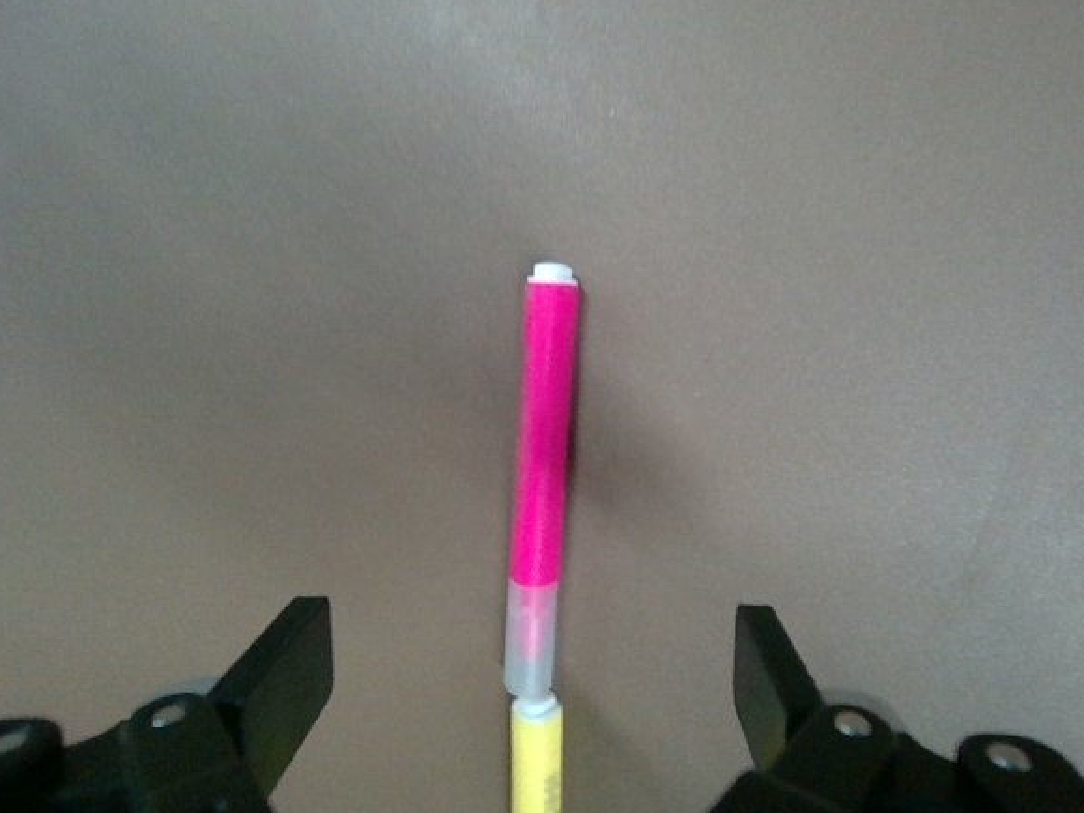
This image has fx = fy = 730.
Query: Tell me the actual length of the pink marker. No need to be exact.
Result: 13 cm
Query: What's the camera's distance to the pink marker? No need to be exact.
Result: 21 cm
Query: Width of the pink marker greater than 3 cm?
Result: no
